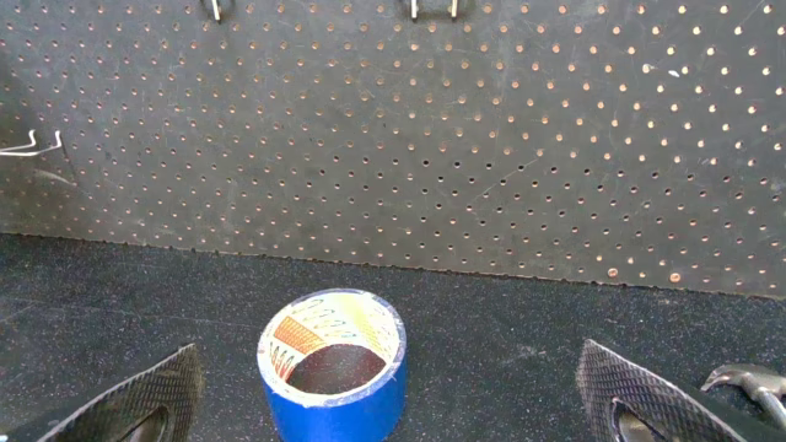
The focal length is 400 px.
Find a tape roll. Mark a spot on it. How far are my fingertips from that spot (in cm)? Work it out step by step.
Where the fingertips would meet: pixel (392, 348), depth ~ 9.9 cm
Tape roll: pixel (334, 335), depth ~ 29.6 cm
Ahead = object depth - fingertip depth = 29.6 - 9.9 = 19.7 cm
Right of the fingertips ~ -4.2 cm
Down from the fingertips ~ 5.1 cm
Total distance = sqrt(ahead**2 + right**2 + down**2) = sqrt(19.7**2 + (-4.2)**2 + 5.1**2) = 20.8 cm
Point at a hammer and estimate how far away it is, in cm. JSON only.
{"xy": [763, 384], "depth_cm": 25.6}
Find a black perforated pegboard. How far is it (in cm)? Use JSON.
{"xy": [538, 139], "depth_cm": 31.1}
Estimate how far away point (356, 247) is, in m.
0.38
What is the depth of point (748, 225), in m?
0.31
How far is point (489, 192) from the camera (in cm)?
33.5
